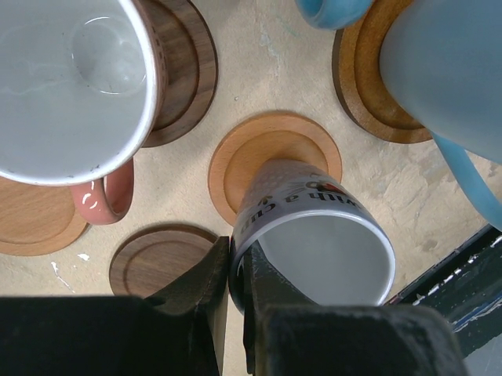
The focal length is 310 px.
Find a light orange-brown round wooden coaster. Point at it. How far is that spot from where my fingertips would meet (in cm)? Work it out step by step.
Where the fingertips would meet: at (238, 242), depth ≈ 14.8 cm
Light orange-brown round wooden coaster: at (272, 135), depth ≈ 19.0 cm
Ahead = object depth − fingertip depth = 19.0 − 14.8 = 4.2 cm
Right of the fingertips ≈ 1.9 cm
Down from the fingertips ≈ -5.9 cm
Total distance = √(ahead² + right² + down²) = √(4.2² + 1.9² + (-5.9)²) = 7.5 cm
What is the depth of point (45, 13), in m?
0.13
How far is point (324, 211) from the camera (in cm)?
11.3
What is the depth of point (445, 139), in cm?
16.7
